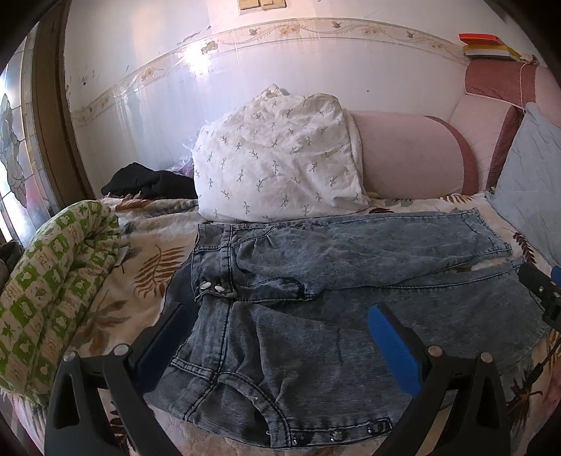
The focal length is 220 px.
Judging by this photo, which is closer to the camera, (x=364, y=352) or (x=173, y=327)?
(x=173, y=327)

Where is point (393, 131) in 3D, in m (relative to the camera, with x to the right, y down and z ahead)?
(0.365, -0.341, 0.537)

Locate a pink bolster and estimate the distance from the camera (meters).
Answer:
[410, 154], 0.506 meters

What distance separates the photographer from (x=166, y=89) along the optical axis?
2.106ft

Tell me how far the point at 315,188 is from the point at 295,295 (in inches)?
9.35

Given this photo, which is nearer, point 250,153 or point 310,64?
point 250,153

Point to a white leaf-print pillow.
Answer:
[277, 158]

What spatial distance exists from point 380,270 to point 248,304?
0.19 meters

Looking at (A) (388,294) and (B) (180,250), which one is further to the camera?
(B) (180,250)

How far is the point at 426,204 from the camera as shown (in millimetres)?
504

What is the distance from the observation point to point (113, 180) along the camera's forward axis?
598mm

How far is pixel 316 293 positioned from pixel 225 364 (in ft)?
0.50

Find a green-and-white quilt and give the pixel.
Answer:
(53, 288)

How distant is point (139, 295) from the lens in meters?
0.28

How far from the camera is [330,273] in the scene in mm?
288

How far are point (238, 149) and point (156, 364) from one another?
18.73 inches

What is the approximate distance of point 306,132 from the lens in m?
0.47

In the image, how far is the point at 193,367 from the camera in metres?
0.19

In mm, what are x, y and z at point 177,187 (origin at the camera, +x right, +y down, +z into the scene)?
(-266, -142, 523)

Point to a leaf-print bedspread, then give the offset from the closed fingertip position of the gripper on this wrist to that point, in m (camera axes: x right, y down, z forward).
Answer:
(147, 267), offset (-0.245, 0.017, 0.224)

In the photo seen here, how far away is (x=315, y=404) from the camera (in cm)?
15.5
